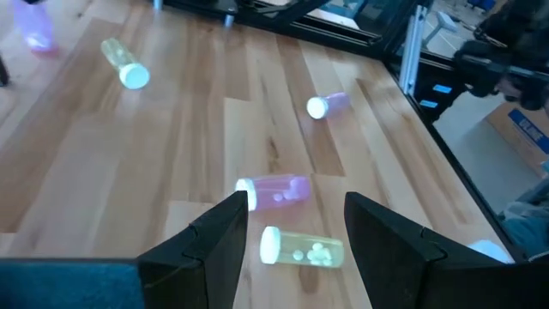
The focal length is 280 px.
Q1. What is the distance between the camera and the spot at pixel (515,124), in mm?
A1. 2451 millimetres

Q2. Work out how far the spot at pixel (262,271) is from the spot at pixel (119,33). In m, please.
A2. 0.33 metres

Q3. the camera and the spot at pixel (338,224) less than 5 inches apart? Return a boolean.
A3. False

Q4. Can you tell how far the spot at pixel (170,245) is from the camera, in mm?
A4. 64 millimetres

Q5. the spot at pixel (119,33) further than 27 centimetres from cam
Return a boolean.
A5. True

